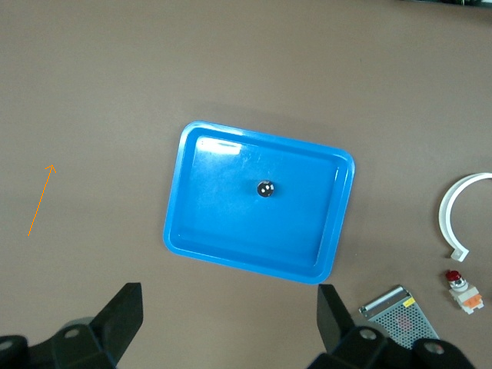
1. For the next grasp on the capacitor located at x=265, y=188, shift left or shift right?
right
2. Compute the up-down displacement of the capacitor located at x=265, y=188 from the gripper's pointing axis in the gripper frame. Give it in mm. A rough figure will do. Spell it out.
up: twenty-seven millimetres
